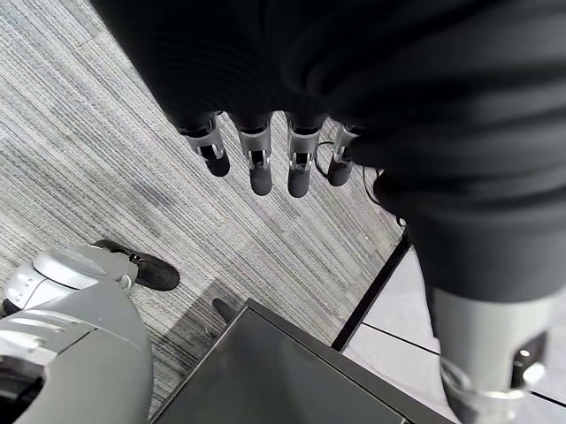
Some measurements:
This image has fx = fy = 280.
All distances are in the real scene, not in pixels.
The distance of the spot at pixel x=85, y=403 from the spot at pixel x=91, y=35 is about 67 centimetres.
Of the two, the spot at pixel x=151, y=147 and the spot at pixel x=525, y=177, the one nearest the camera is the spot at pixel x=525, y=177.
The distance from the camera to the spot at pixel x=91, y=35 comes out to 54 centimetres.
